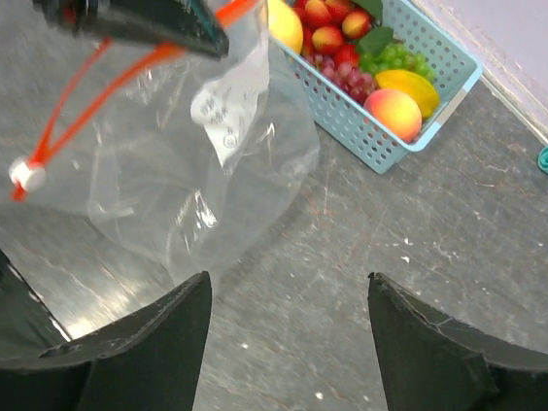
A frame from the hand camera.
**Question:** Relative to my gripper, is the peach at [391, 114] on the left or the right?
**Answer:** right

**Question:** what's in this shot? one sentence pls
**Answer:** A gripper's view of a worn grey surface with a light blue basket of fruit at the top and a clear plastic bag with an orange drawstring at the upper left, next to another dark gripper.

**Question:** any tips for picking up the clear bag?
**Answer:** Pinch the orange drawstring, lift gently.

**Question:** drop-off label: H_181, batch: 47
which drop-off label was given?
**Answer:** The drop-off label is H_181.

